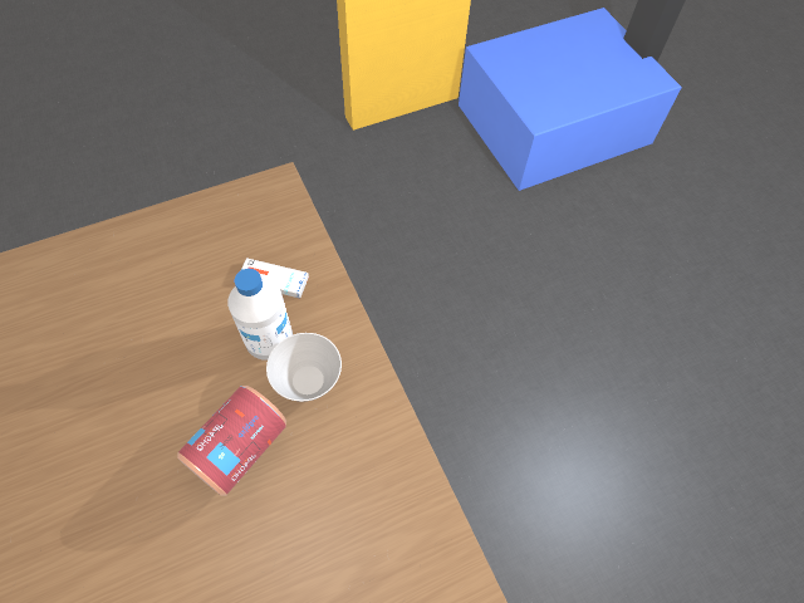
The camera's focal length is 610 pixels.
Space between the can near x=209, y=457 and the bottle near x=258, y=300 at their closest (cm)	5.7 cm
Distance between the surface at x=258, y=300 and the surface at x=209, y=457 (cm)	18.3 cm
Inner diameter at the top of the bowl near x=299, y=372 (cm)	8.9 cm
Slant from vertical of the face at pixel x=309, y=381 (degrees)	90°
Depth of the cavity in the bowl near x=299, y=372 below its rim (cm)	4.6 cm
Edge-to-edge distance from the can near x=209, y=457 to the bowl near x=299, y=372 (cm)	1.7 cm
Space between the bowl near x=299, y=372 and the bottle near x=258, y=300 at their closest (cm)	0.6 cm
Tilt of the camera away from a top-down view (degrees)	30°
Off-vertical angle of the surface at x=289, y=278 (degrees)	90°
